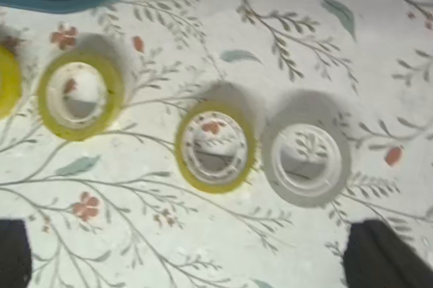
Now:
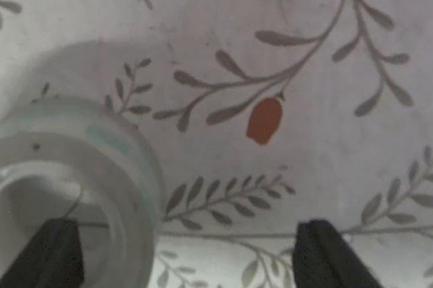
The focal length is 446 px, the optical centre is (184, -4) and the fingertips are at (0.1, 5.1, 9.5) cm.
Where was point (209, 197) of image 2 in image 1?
[362, 182]
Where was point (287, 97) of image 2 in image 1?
[404, 148]
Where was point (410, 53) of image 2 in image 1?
out of view
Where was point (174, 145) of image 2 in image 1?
[352, 153]
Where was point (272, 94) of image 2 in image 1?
[398, 145]
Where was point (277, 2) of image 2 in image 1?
[408, 108]
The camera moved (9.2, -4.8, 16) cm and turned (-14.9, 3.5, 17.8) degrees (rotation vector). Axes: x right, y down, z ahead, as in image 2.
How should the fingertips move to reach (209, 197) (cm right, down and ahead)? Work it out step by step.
Same point in image 1: (362, 182)
Lens distortion: small
Without the rotation = (362, 182) rotated by (14.9, -3.5, -17.8) degrees = (350, 3)
Disparity in y = 3 - 197 = -194 px
Pixels from centre = 3 - (-4) = 7 px
Depth = (focal length * move down - pixels from centre * move ahead) / disparity = (446 * (-4.8) - 7 * 16) / (-194) = (-2140.8 - 112) / (-194) = -2252.8 / (-194) = 11.6 cm
Right of the camera ~ 0.7 cm
Down from the camera ~ 4.9 cm
From the fingertips = (right, down, depth) - fingertips = (0.7, 4.9, 11.6) - (0.1, 5.1, 9.5) = (0.6, -0.2, 2.1) cm
Between the fingers? no
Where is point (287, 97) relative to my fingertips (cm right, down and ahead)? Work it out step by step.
Same point in image 1: (404, 148)
Lens distortion: small, but non-square pixels can throw off triangulation
Depth by eye ~ 10.4 cm
Right of the camera ~ 2.4 cm
Down from the camera ~ 2.2 cm
From the fingertips = (right, down, depth) - fingertips = (2.4, 2.2, 10.4) - (0.1, 5.1, 9.5) = (2.3, -2.9, 0.9) cm
Between the fingers? no
